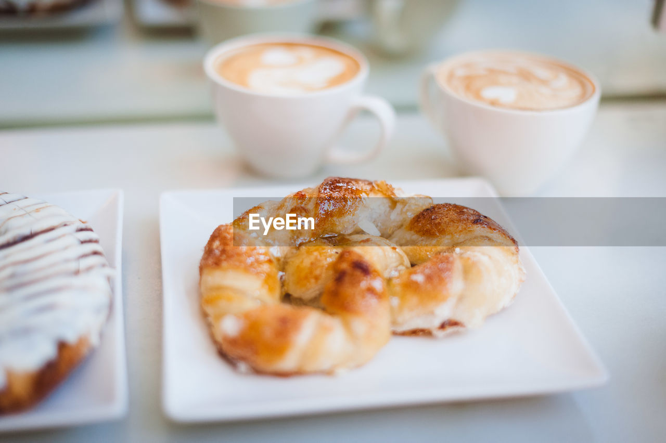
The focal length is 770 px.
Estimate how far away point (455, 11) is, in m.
0.580
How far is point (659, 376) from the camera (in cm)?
36.1
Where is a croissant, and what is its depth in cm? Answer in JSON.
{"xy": [351, 276], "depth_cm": 34.2}
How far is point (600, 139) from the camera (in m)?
0.542
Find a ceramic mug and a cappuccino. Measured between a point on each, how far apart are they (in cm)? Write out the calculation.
Ceramic mug: at (294, 116), depth ~ 44.6 cm
Cappuccino: at (515, 80), depth ~ 46.8 cm
Gap across the image ~ 13.6 cm
Depth gap = 46.8 - 44.6 = 2.2 cm
Total distance = sqrt(gap across the image**2 + depth gap**2) = sqrt(13.6**2 + 2.2**2) = 13.8 cm
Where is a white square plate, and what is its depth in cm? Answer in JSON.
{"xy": [396, 368], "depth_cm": 33.8}
